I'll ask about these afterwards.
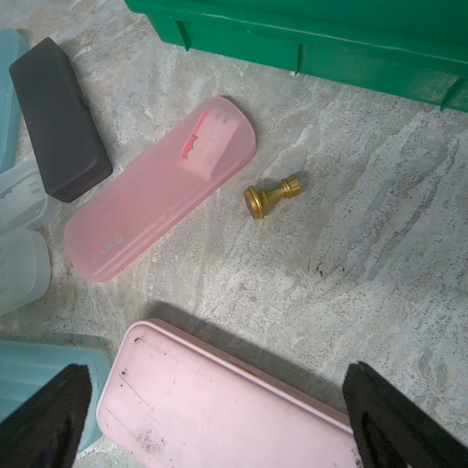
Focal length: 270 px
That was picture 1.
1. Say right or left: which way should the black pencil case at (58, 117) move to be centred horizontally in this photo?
Right.
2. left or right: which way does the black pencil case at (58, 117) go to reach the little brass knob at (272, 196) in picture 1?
Right.
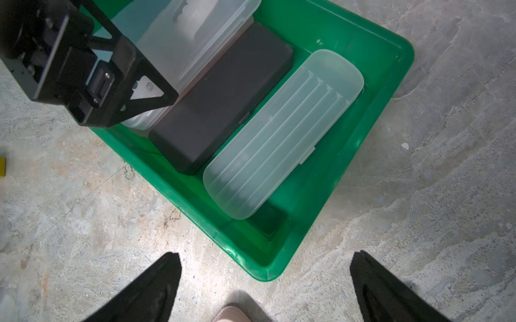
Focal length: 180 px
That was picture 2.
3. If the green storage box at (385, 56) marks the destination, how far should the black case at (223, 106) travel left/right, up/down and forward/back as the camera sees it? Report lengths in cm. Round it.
Right: 17 cm, up: 4 cm, back: 4 cm.
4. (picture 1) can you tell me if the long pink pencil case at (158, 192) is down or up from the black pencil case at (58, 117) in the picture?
Down.
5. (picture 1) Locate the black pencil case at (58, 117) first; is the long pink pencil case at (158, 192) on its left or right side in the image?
Right.
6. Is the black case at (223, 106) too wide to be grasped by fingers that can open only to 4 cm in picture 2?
Yes.
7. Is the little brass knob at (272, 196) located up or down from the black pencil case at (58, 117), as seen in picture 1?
Down.
